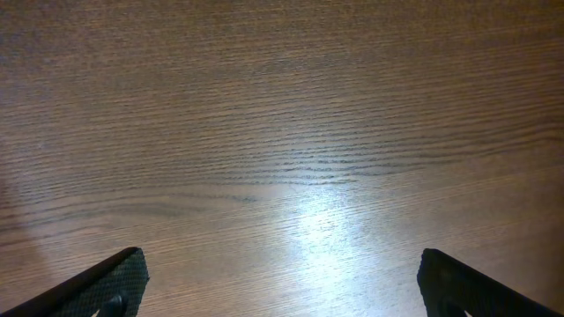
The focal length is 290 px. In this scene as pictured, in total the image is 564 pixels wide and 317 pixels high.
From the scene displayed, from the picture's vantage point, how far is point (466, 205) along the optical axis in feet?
0.82

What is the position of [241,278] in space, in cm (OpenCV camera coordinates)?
(-3.1, 9.8, 23.0)

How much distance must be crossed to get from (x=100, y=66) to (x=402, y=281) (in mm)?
296

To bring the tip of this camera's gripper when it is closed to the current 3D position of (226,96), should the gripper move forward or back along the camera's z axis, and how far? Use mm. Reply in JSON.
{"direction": "forward", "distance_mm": 77}

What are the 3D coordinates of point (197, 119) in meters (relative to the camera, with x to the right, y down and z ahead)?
(-0.050, -0.023, 0.174)

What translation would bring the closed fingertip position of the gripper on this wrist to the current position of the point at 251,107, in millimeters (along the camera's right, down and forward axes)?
(-17, -66, 83)

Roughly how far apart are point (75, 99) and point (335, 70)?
0.15m

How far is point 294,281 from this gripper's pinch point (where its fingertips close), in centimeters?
16.4

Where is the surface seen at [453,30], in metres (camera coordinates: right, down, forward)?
(0.113, -0.083, 0.185)

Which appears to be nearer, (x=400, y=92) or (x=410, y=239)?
(x=400, y=92)

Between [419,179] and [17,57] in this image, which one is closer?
[17,57]

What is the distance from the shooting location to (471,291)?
0.07m

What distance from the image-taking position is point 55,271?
19.4 centimetres

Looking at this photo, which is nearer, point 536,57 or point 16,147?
point 16,147

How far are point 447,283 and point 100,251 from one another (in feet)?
0.68

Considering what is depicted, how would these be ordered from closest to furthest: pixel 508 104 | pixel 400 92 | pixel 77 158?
pixel 77 158 < pixel 400 92 < pixel 508 104

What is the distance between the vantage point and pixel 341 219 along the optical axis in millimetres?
226

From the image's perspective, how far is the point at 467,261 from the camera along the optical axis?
280mm

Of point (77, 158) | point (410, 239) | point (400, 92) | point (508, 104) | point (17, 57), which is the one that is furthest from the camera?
point (410, 239)

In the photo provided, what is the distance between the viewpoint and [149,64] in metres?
0.16

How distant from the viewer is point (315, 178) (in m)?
0.21

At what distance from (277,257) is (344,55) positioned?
0.16 m

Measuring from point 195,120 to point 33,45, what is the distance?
8.6cm

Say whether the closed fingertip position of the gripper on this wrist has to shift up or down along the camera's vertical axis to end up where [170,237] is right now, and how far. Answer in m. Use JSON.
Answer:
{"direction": "down", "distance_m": 0.022}

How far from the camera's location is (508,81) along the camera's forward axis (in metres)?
0.21

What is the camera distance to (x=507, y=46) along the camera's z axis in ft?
0.65

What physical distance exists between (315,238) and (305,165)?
0.07 meters
